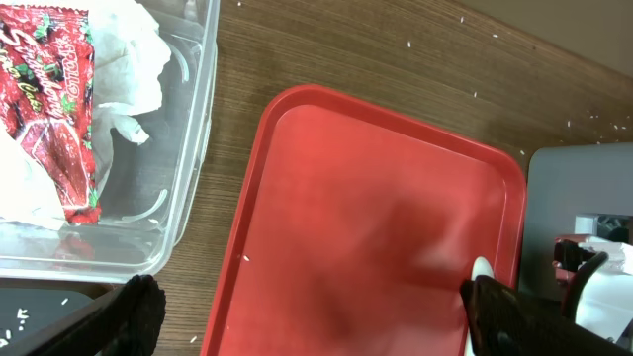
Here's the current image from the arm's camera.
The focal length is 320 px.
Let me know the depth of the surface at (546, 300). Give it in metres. approximately 0.333 m
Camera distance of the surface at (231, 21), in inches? approximately 11.1 in
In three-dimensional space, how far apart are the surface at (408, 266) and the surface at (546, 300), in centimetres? approximately 15.5 cm
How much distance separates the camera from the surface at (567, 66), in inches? approximately 15.7 in
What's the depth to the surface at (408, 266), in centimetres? approximately 31.9 cm
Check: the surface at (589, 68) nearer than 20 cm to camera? no
